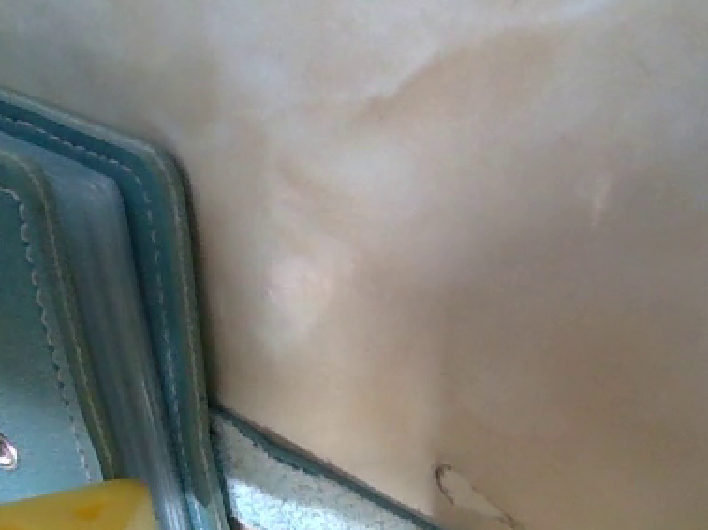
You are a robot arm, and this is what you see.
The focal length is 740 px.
Which is at a greater distance from the camera, the spot at (246, 416) or the spot at (609, 448)?

the spot at (246, 416)

Checking: how far is the spot at (120, 484) from my camera right now?

about 105mm

Give me the range from the camera to the spot at (536, 426).

about 72mm

Please estimate how far the spot at (536, 426) lies from the spot at (120, 484).

about 62mm

What distance separates the spot at (566, 15) from the spot at (609, 448)?

about 39mm

Say how far the spot at (87, 433) is from the spot at (120, 208).

about 32mm

Can you tell if the spot at (87, 433) is closer to the camera than the spot at (566, 15)? True or false?

false

At what distance from the camera does the spot at (120, 208) appear?

about 95mm

